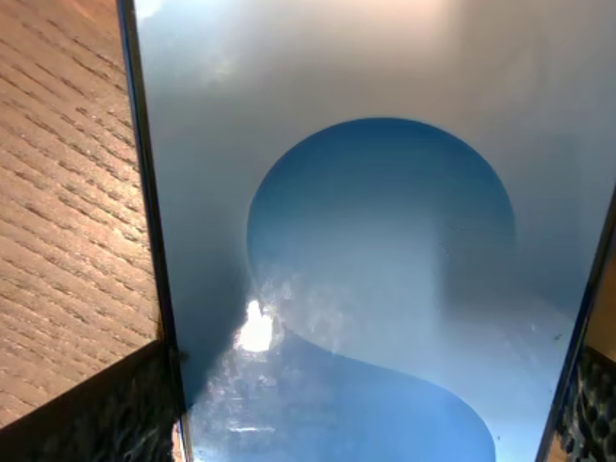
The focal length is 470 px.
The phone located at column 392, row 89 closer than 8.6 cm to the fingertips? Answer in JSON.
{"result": true}
